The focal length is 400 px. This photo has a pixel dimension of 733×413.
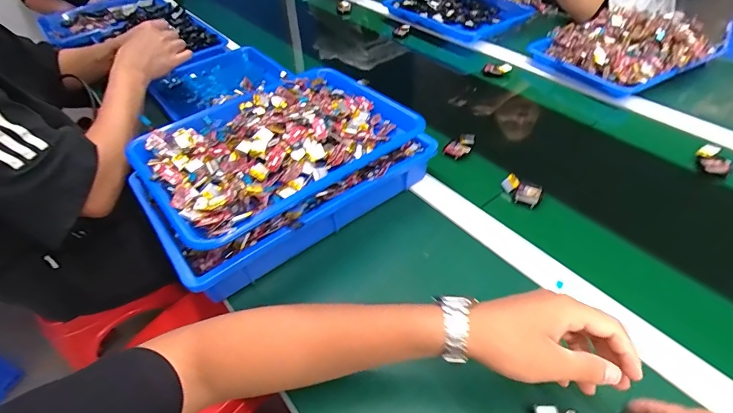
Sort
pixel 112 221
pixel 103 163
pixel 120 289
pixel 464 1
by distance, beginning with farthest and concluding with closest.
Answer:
pixel 464 1, pixel 120 289, pixel 112 221, pixel 103 163

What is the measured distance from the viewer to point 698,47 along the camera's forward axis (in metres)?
0.74

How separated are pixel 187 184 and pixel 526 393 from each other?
16.33 inches

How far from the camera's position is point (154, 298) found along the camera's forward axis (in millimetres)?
840

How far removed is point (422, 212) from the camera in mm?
540

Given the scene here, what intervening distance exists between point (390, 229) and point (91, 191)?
0.45m

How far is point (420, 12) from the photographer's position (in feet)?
3.19

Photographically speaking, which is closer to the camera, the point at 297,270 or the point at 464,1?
the point at 297,270

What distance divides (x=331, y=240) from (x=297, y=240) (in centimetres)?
5.6

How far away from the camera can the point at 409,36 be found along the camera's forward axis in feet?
3.14

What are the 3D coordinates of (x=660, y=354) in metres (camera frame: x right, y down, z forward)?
(0.369, 0.186, 0.501)

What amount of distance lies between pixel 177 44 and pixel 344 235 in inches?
19.52

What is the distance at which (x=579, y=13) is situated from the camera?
3.159ft

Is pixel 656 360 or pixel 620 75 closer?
pixel 656 360

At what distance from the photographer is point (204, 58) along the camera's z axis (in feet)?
2.84

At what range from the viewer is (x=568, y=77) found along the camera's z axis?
76.0 cm

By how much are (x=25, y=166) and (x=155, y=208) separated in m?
0.18

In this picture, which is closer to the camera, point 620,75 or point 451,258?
point 451,258

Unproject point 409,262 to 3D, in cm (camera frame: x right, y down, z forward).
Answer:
(5.5, 7.2, 51.2)

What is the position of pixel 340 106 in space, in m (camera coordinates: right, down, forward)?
(-0.037, -0.143, 0.570)

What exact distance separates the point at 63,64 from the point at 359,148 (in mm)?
738

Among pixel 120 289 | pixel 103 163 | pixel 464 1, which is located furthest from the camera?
pixel 464 1

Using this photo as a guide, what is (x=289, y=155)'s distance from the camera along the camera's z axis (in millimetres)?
486
